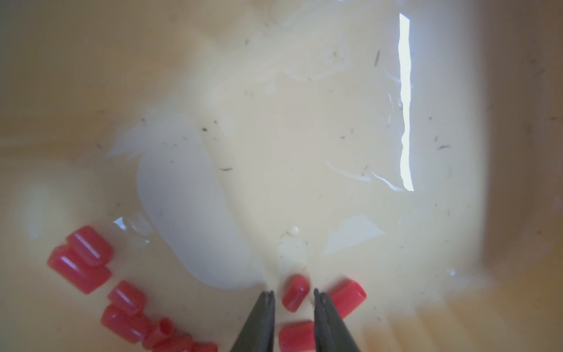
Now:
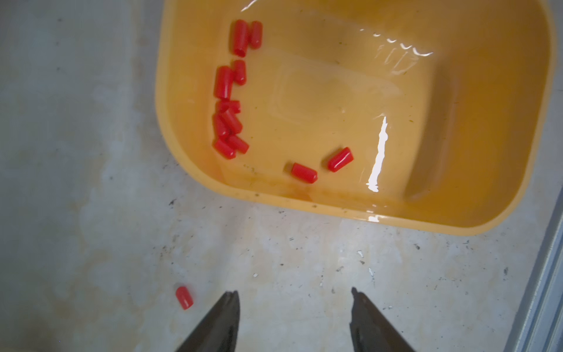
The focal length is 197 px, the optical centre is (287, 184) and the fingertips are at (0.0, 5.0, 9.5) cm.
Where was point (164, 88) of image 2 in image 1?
out of view
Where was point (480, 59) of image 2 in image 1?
out of view
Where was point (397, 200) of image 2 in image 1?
[472, 281]
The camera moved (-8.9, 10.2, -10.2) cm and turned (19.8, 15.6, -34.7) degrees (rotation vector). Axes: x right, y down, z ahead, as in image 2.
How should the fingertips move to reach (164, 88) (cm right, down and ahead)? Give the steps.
Match in image 1: out of view, so can't triangulate
Depth ≈ 10.0 cm
Right of the camera ≈ -6.3 cm
Down from the camera ≈ -4.6 cm
From the fingertips = (right, down, depth) - fingertips = (-6.3, -4.6, 10.0) - (0.0, 5.0, 9.5) = (-6.3, -9.6, 0.5) cm
Would the fingertips close on that exact spot? no
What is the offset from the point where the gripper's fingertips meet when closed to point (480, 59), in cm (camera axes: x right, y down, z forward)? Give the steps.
Match in image 1: out of view, so can't triangulate
Depth ≈ 17.0 cm
Right of the camera ≈ 16.7 cm
Down from the camera ≈ -10.2 cm
From the fingertips = (right, down, depth) - fingertips = (16.7, -10.2, 17.0) - (0.0, 5.0, 9.5) = (16.7, -15.2, 7.5) cm
Would the fingertips close on that exact spot? no
